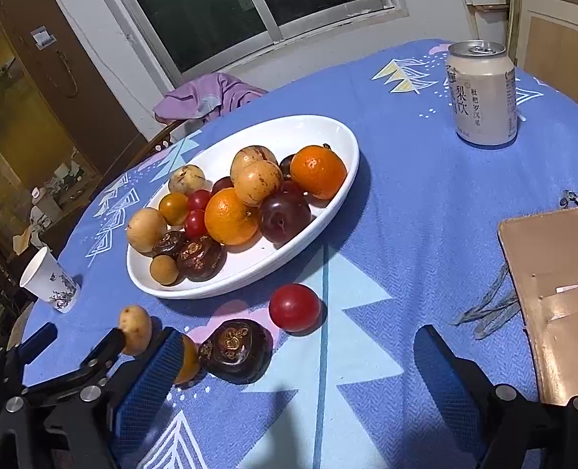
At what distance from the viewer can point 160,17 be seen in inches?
44.28

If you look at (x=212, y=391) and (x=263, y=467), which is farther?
(x=212, y=391)

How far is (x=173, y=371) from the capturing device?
0.320 ft

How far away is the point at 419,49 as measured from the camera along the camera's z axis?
17.23 inches

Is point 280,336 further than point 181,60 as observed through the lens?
No

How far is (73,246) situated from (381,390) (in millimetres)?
613

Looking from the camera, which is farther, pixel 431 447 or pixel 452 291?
pixel 452 291

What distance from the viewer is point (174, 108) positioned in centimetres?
106.6

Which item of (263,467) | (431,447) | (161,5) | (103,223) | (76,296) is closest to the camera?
(431,447)

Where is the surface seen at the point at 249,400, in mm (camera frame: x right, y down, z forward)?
(-26, 104, 172)

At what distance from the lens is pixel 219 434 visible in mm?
162

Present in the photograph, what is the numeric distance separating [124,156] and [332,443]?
4.651 ft

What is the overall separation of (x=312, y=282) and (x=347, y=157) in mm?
114

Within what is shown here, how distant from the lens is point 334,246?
0.759ft

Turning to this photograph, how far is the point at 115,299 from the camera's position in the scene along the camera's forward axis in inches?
12.40

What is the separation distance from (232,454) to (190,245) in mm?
171

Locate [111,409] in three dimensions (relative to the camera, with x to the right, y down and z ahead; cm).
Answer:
(-4.8, 4.6, 6.3)

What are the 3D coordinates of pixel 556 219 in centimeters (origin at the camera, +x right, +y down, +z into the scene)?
(18.0, -1.2, 14.9)

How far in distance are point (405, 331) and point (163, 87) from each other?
1.518 metres

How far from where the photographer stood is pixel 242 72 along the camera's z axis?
4.086ft

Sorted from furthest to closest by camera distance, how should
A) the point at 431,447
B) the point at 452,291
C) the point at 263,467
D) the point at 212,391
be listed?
1. the point at 212,391
2. the point at 452,291
3. the point at 263,467
4. the point at 431,447

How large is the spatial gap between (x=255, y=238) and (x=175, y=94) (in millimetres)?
1057

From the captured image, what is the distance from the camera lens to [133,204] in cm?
49.3
